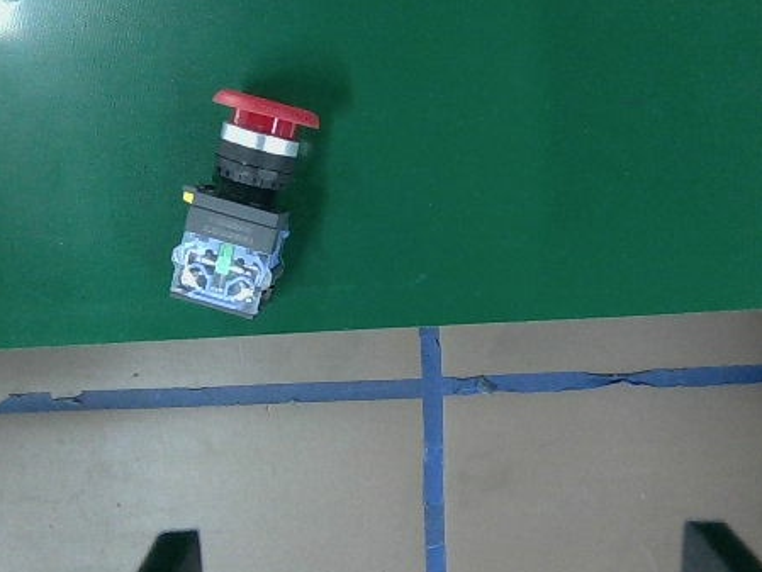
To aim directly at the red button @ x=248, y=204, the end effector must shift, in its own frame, up.
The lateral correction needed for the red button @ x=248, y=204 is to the left.
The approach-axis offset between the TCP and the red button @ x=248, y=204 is 14 centimeters.
